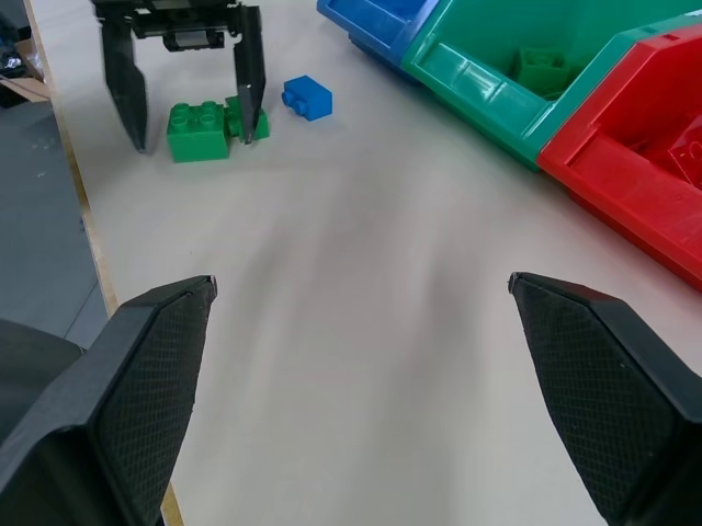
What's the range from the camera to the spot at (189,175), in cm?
~24.2 centimetres
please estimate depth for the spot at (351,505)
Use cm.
~13.3 centimetres
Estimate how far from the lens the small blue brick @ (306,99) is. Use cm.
~27.6 centimetres
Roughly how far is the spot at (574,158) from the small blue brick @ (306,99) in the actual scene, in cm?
~16.0 centimetres
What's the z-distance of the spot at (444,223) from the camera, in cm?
~21.9 centimetres
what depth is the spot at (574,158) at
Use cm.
~20.6 centimetres
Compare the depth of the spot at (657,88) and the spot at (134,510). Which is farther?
The spot at (657,88)
